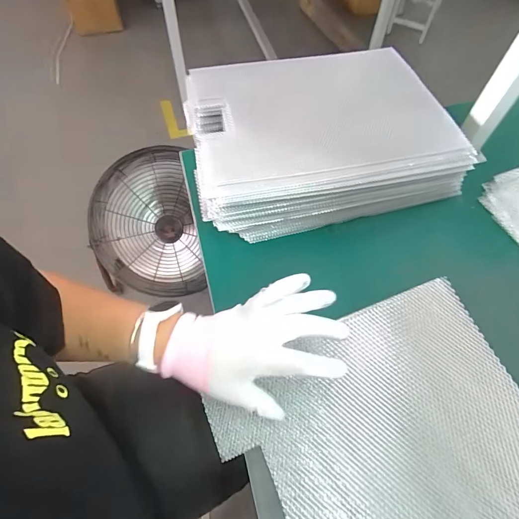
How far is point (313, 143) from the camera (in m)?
0.481
